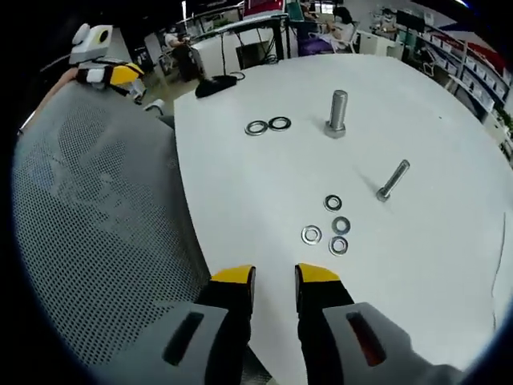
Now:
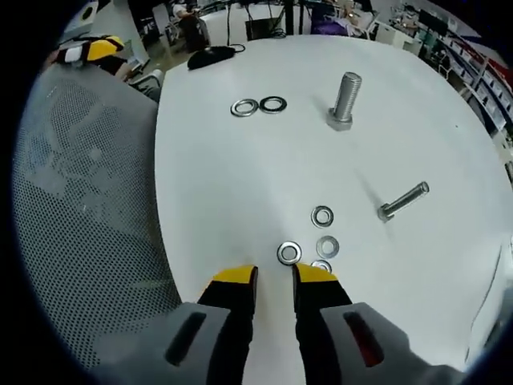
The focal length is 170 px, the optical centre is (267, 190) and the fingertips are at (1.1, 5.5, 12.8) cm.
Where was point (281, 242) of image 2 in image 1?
[302, 228]
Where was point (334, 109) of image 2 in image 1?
[330, 121]
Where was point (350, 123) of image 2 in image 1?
[344, 130]
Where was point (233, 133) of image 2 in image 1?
[249, 150]
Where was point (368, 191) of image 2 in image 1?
[366, 181]
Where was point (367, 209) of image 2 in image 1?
[367, 194]
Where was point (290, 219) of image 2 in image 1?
[304, 211]
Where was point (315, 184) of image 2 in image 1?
[322, 181]
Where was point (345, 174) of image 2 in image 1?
[345, 170]
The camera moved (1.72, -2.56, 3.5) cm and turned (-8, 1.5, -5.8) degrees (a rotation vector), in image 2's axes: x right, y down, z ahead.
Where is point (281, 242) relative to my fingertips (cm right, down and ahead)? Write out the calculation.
In image 1: (302, 228)
Lens distortion: small
Corrected for the turn = (302, 228) rotated by (8, -1.5, 5.8) degrees = (294, 207)
Disparity in y = 207 - 242 = -35 px
Pixels from centre = 207 - 190 = 17 px
Depth = (focal length * move down - pixels from centre * move ahead) / disparity = (170 * (-2.56) - 17 * 3.5) / (-35) = (-435.2 - 59.5) / (-35) = -494.7 / (-35) = 14.1 cm
Right of the camera = (x - centre x) * depth / focal length = (281 - 267) * 14.1 / 170 = 1.2 cm
Down from the camera = (y - centre y) * depth / focal length = (242 - 190) * 14.1 / 170 = 4.3 cm
Offset = (right, down, depth) - fingertips = (1.2, 4.3, 14.1) - (1.1, 5.5, 12.8) = (0.1, -1.2, 1.3) cm
Between the fingers? maybe
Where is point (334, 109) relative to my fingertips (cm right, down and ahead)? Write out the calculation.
In image 1: (330, 121)
Lens distortion: too large to triangulate
Depth: about 16.3 cm
Right of the camera: about 7.5 cm
Down from the camera: about -9.1 cm
Offset = (right, down, depth) - fingertips = (7.5, -9.1, 16.3) - (1.1, 5.5, 12.8) = (6.4, -14.6, 3.5) cm
Between the fingers? no
